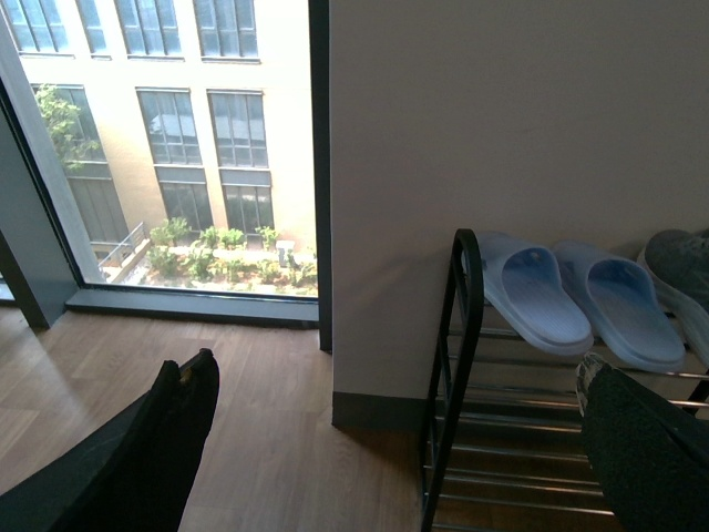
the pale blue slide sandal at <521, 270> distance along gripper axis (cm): 37
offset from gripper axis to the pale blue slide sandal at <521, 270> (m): 0.18 to the right; 0.18 down
